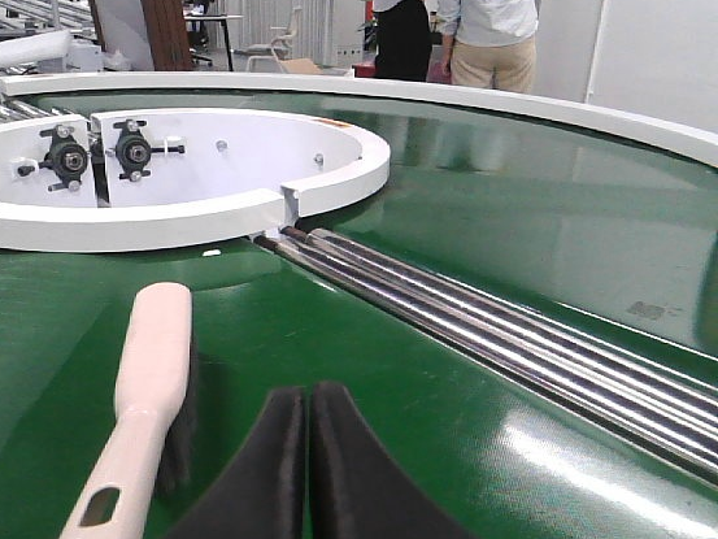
What is the separation between the fingertips and the broom at [139, 421]? (in inches) Tell me briefly. -> I estimate 7 inches.
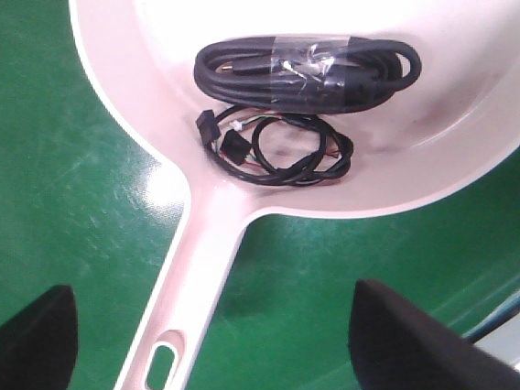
What is the separation between the fingertips and the smooth pale pinkish-beige plastic dustpan at [447, 54]? (in inches) Tell me briefly. -> I estimate 7 inches.
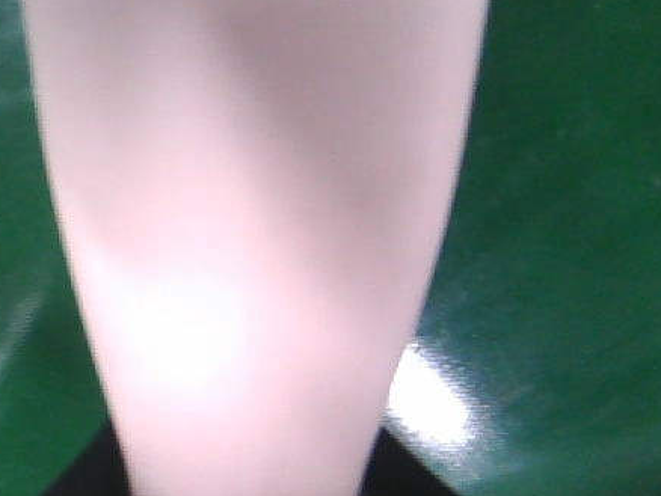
What is the separation between the fingertips and the slim pinkish-beige plastic broom at [246, 201]? (in inches) Tell me briefly. -> I estimate 2 inches.
